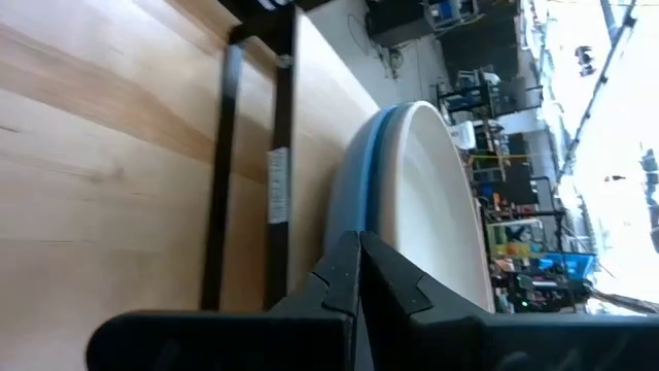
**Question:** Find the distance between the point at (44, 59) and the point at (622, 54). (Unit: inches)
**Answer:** 219.7

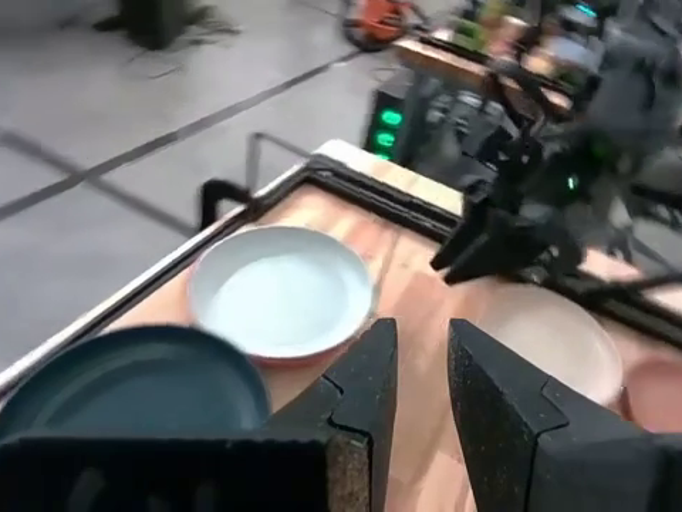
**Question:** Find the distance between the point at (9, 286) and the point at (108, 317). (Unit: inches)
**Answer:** 56.0

